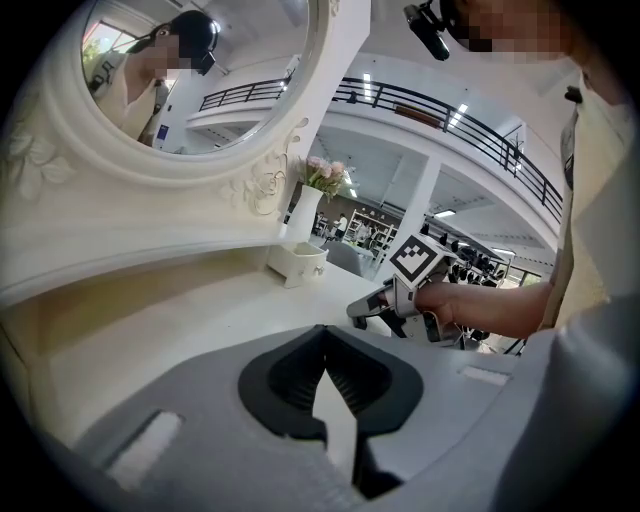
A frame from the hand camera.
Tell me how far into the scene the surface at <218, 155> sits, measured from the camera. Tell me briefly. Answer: About 21 cm.
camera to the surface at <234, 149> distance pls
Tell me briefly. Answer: Looks like 24 cm.
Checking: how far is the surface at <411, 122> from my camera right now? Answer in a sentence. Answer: The surface at <411, 122> sits about 167 cm away.
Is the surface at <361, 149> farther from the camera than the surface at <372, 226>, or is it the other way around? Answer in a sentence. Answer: The surface at <372, 226> is further.
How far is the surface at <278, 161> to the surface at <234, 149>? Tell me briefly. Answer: Straight line: 14 cm.
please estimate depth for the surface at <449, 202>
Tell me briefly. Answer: Approximately 298 cm.
